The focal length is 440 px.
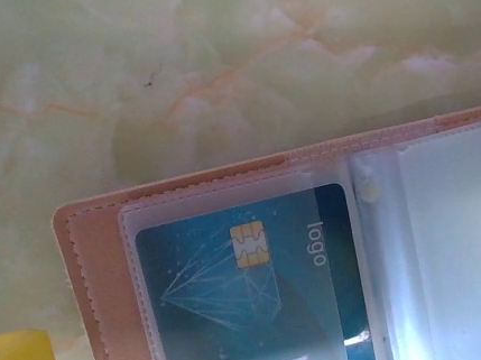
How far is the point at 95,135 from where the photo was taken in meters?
0.11

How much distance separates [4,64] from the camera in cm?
10.8

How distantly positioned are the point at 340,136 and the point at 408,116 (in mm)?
21

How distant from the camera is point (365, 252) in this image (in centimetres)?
11.6

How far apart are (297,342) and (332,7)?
0.09 metres

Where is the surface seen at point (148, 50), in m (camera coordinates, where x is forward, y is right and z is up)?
(0.112, -0.023, 0.033)

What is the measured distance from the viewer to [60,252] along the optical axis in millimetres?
113

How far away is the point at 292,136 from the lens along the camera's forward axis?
0.12m

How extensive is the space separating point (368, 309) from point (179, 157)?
0.215 feet

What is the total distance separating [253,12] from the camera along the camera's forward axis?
0.378 feet

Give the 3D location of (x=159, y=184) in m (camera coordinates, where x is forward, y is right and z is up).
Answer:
(0.113, -0.020, -0.001)

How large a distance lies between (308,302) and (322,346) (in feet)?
0.04

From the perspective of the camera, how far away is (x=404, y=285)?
0.390 feet

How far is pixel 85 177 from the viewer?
0.370 ft

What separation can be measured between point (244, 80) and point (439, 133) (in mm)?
55

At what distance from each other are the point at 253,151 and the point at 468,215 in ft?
0.21

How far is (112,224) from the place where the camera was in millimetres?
113

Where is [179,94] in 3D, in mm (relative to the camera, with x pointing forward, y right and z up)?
(114, -16, 22)
